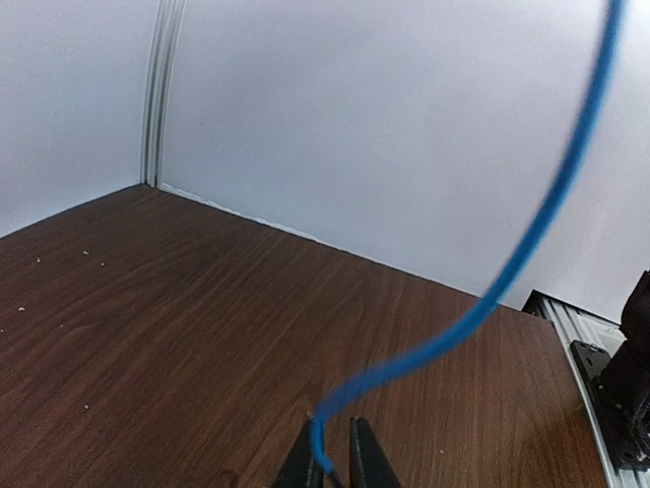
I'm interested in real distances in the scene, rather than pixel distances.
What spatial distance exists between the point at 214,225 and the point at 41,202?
0.278 metres

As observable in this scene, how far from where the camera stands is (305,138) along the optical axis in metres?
0.489

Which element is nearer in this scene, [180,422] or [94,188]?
[180,422]

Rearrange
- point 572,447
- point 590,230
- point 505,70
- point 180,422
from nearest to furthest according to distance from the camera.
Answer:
1. point 180,422
2. point 572,447
3. point 505,70
4. point 590,230

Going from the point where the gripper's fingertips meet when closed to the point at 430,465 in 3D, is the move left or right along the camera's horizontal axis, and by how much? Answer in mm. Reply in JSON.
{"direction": "right", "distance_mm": 66}

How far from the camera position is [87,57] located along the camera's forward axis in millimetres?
356

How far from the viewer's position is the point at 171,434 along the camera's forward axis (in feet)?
0.591

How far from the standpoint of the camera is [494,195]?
17.48 inches

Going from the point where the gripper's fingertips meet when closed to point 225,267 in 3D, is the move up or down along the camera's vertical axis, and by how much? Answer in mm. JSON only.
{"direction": "up", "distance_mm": 38}

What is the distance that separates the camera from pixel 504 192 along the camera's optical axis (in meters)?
0.438

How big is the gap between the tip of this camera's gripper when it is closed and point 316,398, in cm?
15.7

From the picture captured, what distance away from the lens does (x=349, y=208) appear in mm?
512

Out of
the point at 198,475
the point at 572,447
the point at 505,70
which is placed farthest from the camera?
the point at 505,70

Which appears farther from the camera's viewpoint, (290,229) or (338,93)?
(290,229)

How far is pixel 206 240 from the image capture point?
0.412 meters

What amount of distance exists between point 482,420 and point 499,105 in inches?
15.10

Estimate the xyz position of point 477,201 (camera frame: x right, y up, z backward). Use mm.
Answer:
(205, 75, -454)

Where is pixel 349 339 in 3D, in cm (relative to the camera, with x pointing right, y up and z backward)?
(1.5, -7.8, -30.9)

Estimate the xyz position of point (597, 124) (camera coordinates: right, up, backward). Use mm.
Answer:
(370, 182, -357)

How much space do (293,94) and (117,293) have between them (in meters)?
0.362

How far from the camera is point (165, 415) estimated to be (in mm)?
191

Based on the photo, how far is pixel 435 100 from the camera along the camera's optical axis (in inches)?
16.43

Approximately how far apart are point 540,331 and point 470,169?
241mm

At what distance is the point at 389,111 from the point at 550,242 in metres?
0.307

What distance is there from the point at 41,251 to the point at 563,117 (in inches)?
26.90

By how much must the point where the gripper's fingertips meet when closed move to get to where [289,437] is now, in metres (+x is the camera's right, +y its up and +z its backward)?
(-0.030, -0.068, -0.110)
